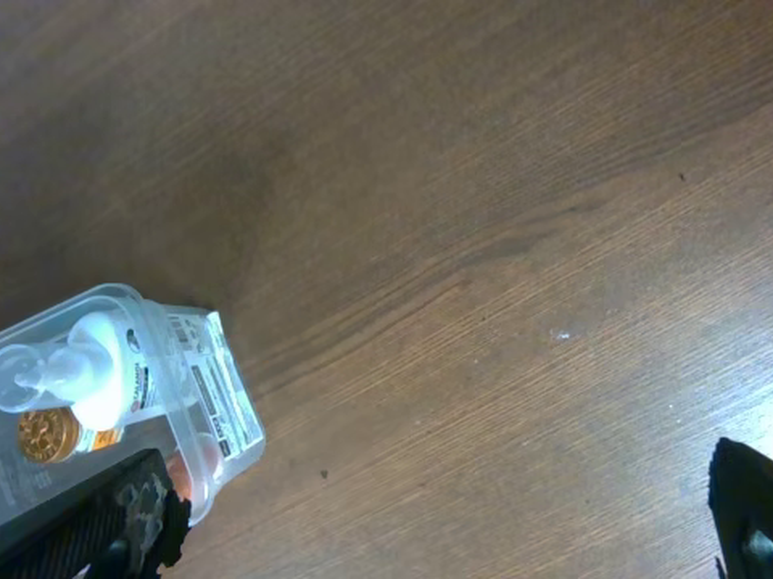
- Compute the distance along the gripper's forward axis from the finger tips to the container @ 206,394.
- Estimated 17.5 centimetres.
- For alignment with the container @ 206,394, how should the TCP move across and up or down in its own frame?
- You'd move 12.4 centimetres left and 11.0 centimetres down.
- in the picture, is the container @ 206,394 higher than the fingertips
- Yes.
